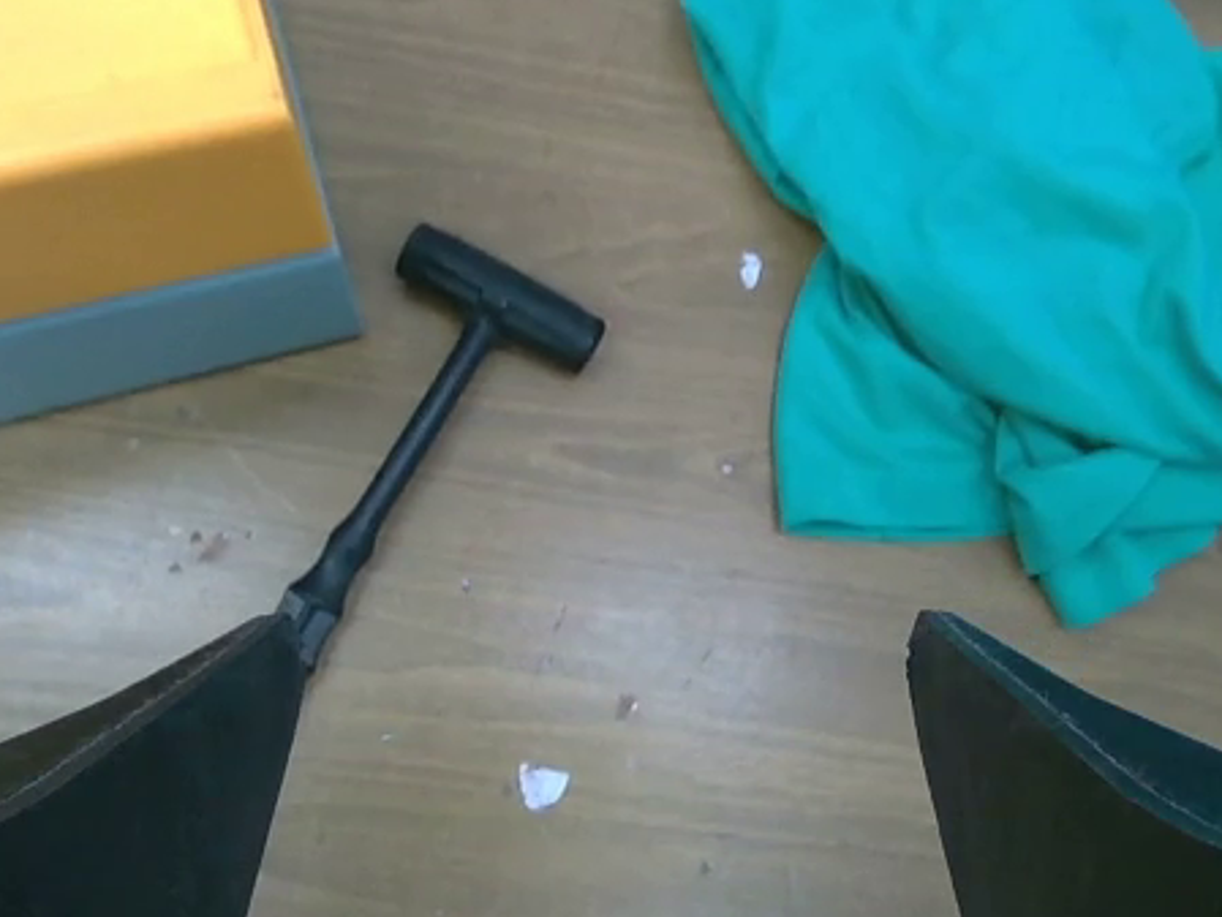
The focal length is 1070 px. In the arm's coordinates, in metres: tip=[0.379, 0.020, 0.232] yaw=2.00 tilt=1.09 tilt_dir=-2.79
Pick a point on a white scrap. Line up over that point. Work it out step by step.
White scrap: at (542, 782)
Going straight down, the gripper lands at: (542, 695)
Error right in the picture ≈ 0.001 m
Error up in the picture ≈ -0.028 m
Picture right, in the arm's axes = (cos(yaw), sin(yaw)) = (cos(2.00), sin(2.00)) = (-0.416, 0.909)
Picture up, in the arm's axes = (-sin(yaw), cos(yaw)) = (-0.909, -0.416)
Move = error right · picture right + error up · picture up = 0.001 · (-0.416, 0.909) + (-0.028) · (-0.909, -0.416) = (0.025, 0.013) m
Target = tip + move = (0.379, 0.020) + (0.025, 0.013) = (0.404, 0.033) m
Distance to move = √(0.025² + 0.013²) = 0.028 m
Lined up before the move (within 0.02 m)? 0.028 ≥ 0.02, so no
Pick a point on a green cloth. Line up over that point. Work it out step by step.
Green cloth: at (1049, 194)
Going straight down, the gripper lands at: (542, 695)
Error right in the picture ≈ 0.161 m
Error up in the picture ≈ 0.156 m
Picture right, in the arm's axes = (cos(yaw), sin(yaw)) = (cos(2.00), sin(2.00)) = (-0.416, 0.909)
Picture up, in the arm's axes = (-sin(yaw), cos(yaw)) = (-0.909, -0.416)
Move = error right · picture right + error up · picture up = 0.161 · (-0.416, 0.909) + 0.156 · (-0.909, -0.416) = (-0.209, 0.081) m
Target = tip + move = (0.379, 0.020) + (-0.209, 0.081) = (0.170, 0.101) m
Distance to move = √((-0.209)² + 0.081²) = 0.224 m
Lined up before the move (within 0.02 m)? 0.224 ≥ 0.02, so no
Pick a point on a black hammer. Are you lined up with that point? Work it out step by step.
Black hammer: at (447, 395)
Going straight down, the gripper lands at: (542, 695)
Error right in the picture ≈ -0.033 m
Error up in the picture ≈ 0.099 m
Picture right, in the arm's axes = (cos(yaw), sin(yaw)) = (cos(2.00), sin(2.00)) = (-0.416, 0.909)
Picture up, in the arm's axes = (-sin(yaw), cos(yaw)) = (-0.909, -0.416)
Move = error right · picture right + error up · picture up = -0.033 · (-0.416, 0.909) + 0.099 · (-0.909, -0.416) = (-0.076, -0.071) m
Target = tip + move = (0.379, 0.020) + (-0.076, -0.071) = (0.303, -0.051) m
Distance to move = √((-0.076)² + (-0.071)²) = 0.104 m
Lined up (within 0.02 m)? 0.104 ≥ 0.02, so no
